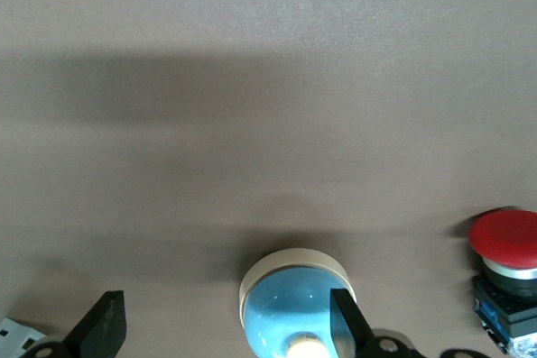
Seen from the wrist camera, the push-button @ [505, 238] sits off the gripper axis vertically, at 29 mm up.
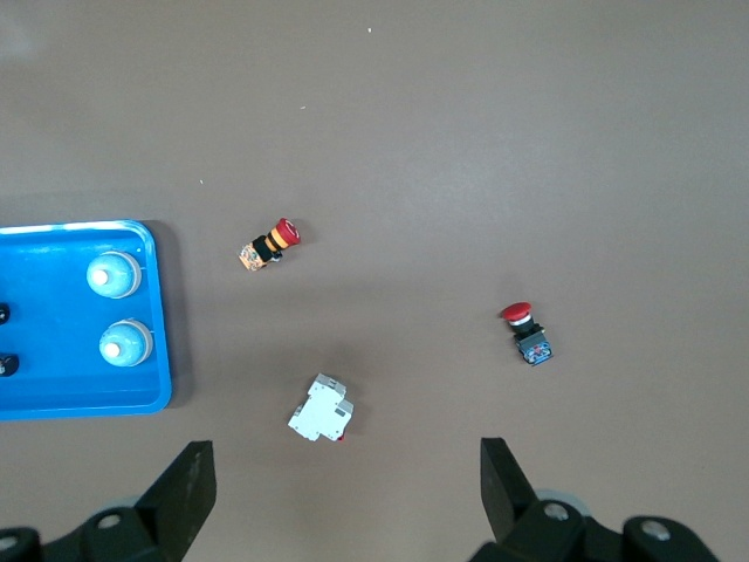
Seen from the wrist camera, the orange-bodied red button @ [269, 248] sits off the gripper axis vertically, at 55 mm up.
